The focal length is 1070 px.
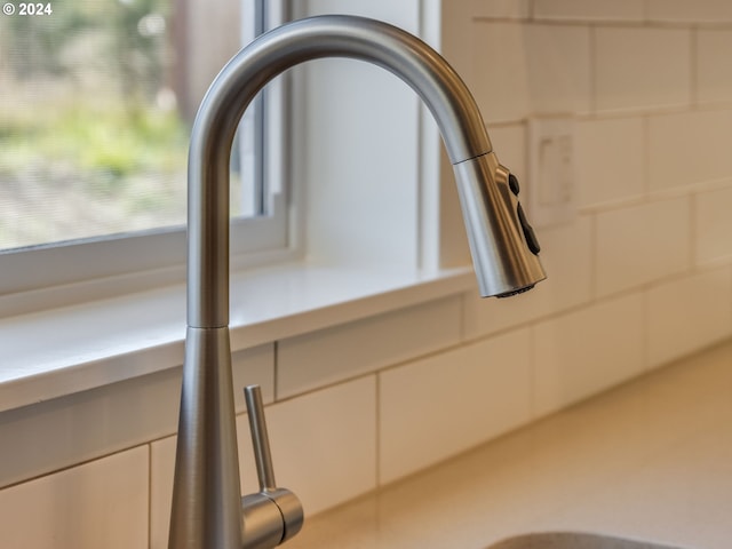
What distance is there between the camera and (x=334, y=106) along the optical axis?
1228mm

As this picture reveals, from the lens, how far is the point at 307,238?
1.27 metres

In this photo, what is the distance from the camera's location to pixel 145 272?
1.09m

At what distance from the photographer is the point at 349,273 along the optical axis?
3.81ft

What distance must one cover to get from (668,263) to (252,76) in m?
1.04

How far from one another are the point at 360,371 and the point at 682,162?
0.78 metres

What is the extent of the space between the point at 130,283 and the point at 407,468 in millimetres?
351

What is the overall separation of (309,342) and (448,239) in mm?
233

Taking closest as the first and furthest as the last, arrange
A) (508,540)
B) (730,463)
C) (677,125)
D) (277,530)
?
(277,530) → (508,540) → (730,463) → (677,125)

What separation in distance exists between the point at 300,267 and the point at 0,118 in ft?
1.26

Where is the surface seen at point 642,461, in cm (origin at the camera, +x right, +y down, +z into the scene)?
(30, 21, 118)

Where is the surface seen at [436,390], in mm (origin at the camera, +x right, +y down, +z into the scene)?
(77, 127, 1176)

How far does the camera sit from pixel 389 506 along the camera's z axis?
3.49 feet

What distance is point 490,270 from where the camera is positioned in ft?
2.11

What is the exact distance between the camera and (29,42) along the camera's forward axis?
38.4 inches

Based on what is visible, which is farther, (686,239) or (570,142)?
(686,239)

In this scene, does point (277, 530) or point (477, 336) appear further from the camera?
point (477, 336)

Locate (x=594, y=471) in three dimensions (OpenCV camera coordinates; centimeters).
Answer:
(24, 21, 115)

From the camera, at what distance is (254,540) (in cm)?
80

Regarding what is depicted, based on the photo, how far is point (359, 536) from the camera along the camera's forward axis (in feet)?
3.23

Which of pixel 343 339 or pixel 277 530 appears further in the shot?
pixel 343 339

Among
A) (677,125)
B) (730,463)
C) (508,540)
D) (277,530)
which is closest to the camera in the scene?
(277,530)

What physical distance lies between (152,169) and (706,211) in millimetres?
967
